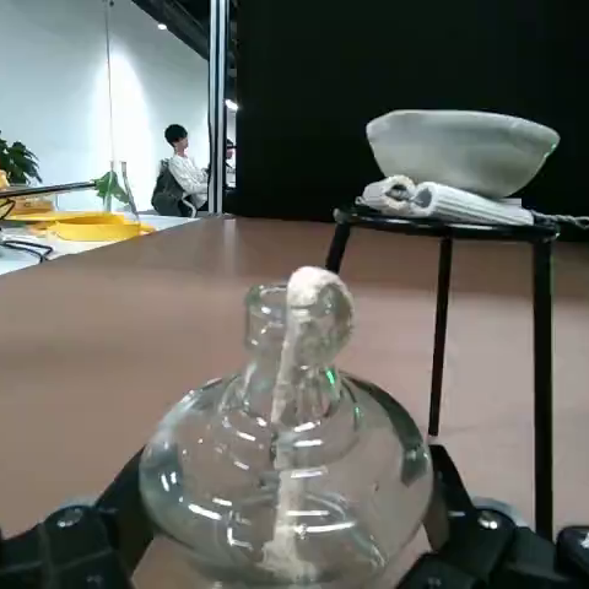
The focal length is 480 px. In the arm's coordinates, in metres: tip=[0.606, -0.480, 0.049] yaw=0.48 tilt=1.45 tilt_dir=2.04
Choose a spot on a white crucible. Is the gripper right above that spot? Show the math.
White crucible: at (463, 146)
Spot straight below the gripper: (292, 578)
Gap right in the image ≈ 0.046 m
Gap up in the image ≈ 0.012 m
Image right, in the arm's axes = (cos(yaw), sin(yaw)) = (cos(0.48), sin(0.48)) = (0.887, 0.462)
Image up, in the arm's axes = (-sin(yaw), cos(yaw)) = (-0.462, 0.887)
Move = gap right × image right + gap up × image up = 0.046 × (0.887, 0.462) + 0.012 × (-0.462, 0.887) = (0.035, 0.032) m
Target = tip + move = (0.606, -0.480) + (0.035, 0.032) = (0.641, -0.448) m
Distance to move = √(0.035² + 0.032²) = 0.047 m
Lined up (within 0.02 m)? 0.047 ≥ 0.02, so no
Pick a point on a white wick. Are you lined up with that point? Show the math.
White wick: at (315, 287)
Spot straight below the gripper: (292, 578)
Gap right in the image ≈ 0.004 m
Gap up in the image ≈ -0.028 m (measured in the arm's xy plane; from this camera angle, the point appears above the landing spot)
Image right, in the arm's axes = (cos(yaw), sin(yaw)) = (cos(0.48), sin(0.48)) = (0.887, 0.462)
Image up, in the arm's axes = (-sin(yaw), cos(yaw)) = (-0.462, 0.887)
Move = gap right × image right + gap up × image up = 0.004 × (0.887, 0.462) + (-0.028) × (-0.462, 0.887) = (0.016, -0.023) m
Target = tip + move = (0.606, -0.480) + (0.016, -0.023) = (0.622, -0.503) m
Distance to move = √(0.016² + (-0.023)²) = 0.028 m
Lined up (within 0.02 m)? 0.028 ≥ 0.02, so no
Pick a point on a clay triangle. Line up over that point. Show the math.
Clay triangle: at (443, 204)
Spot straight below the gripper: (292, 578)
Gap right in the image ≈ 0.040 m
Gap up in the image ≈ 0.006 m
Image right, in the arm's axes = (cos(yaw), sin(yaw)) = (cos(0.48), sin(0.48)) = (0.887, 0.462)
Image up, in the arm's axes = (-sin(yaw), cos(yaw)) = (-0.462, 0.887)
Move = gap right × image right + gap up × image up = 0.040 × (0.887, 0.462) + 0.006 × (-0.462, 0.887) = (0.033, 0.024) m
Target = tip + move = (0.606, -0.480) + (0.033, 0.024) = (0.639, -0.456) m
Distance to move = √(0.033² + 0.024²) = 0.041 m
Lined up before the move (within 0.02 m)? 0.041 ≥ 0.02, so no
